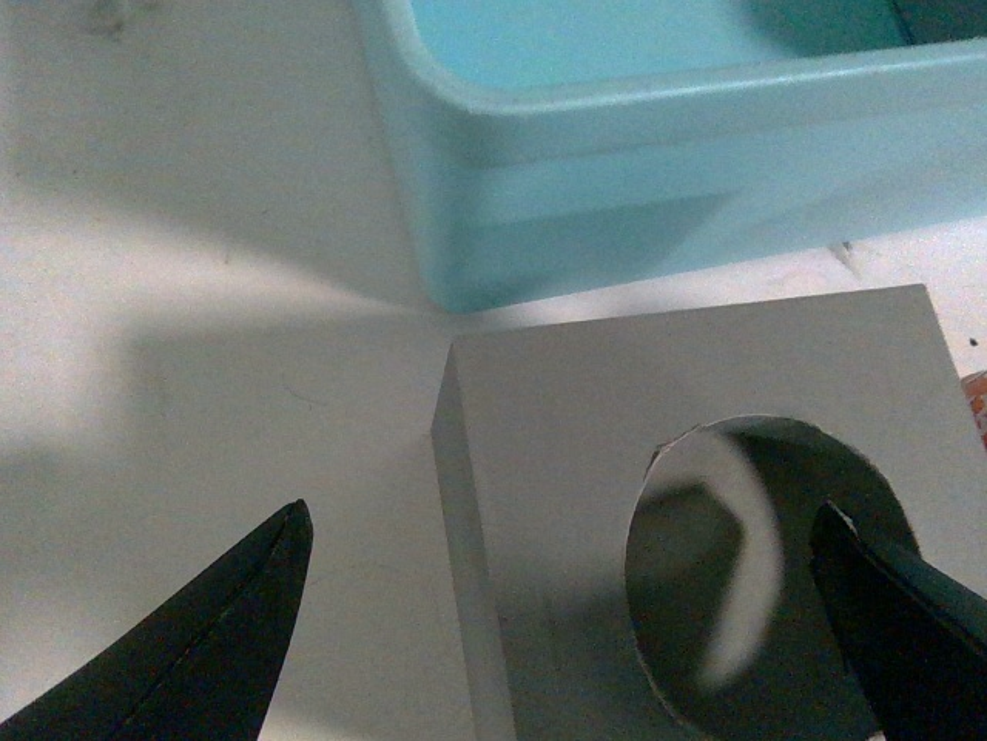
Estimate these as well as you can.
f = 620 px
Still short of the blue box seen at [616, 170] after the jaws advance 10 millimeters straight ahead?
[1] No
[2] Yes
2
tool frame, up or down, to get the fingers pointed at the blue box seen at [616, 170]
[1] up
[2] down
1
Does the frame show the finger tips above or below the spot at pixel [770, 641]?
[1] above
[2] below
1
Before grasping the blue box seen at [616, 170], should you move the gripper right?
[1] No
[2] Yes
2
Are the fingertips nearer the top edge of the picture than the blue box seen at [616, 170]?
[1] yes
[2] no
2
